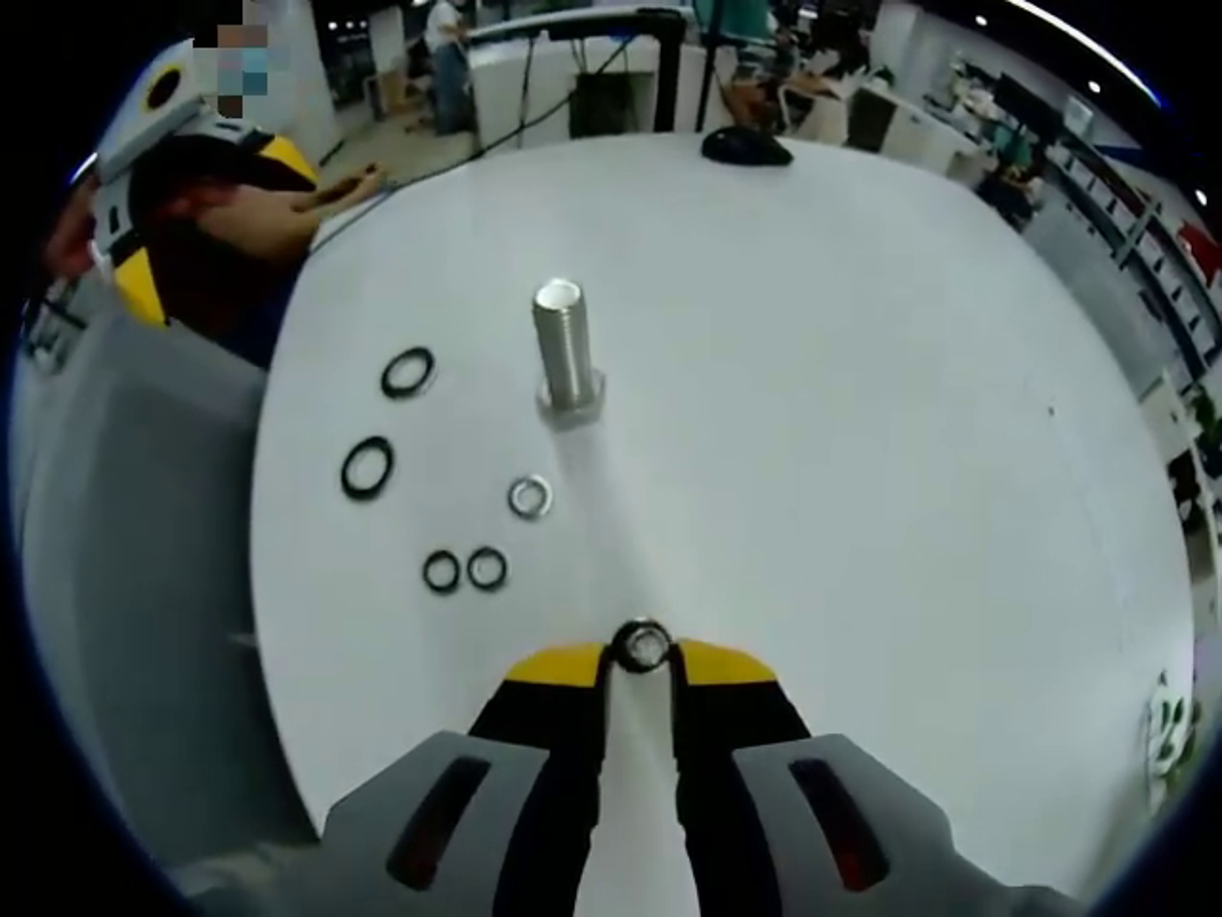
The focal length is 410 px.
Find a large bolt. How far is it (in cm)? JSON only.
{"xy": [558, 344], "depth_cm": 14.3}
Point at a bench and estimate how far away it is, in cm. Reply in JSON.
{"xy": [860, 383], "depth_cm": 20.0}
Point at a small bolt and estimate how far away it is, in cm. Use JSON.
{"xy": [640, 644], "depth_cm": 12.7}
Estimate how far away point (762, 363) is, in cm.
20.2
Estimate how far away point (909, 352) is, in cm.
21.5
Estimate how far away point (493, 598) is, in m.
0.149
